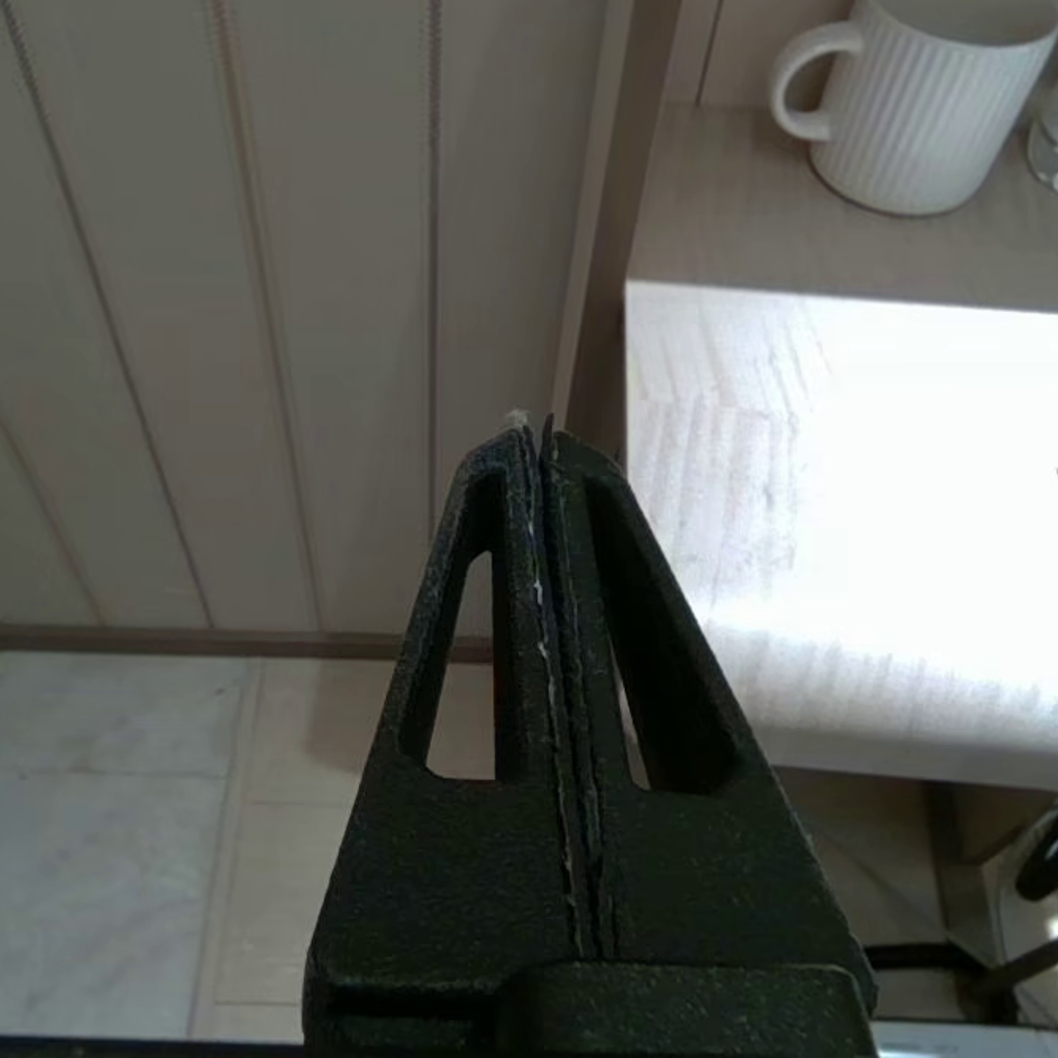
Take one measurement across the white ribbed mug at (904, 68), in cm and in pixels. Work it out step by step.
Real size ≈ 10.8 cm
Edges: (828, 25), (1011, 129)
Size in pixels = √((1011 - 828)² + (129 - 25)²) = 210 px
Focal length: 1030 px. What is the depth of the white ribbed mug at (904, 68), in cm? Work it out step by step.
Depth = focal length · real size / size in pixels = 1030 · 10.8 / 210 = 53.0 cm
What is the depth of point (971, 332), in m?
0.483
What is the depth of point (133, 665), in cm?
125.5
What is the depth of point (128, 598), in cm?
118.4
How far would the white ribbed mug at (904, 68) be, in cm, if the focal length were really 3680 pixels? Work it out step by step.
Depth = focal length · real size / size in pixels = 3680 · 10.8 / 210 = 189.3 cm
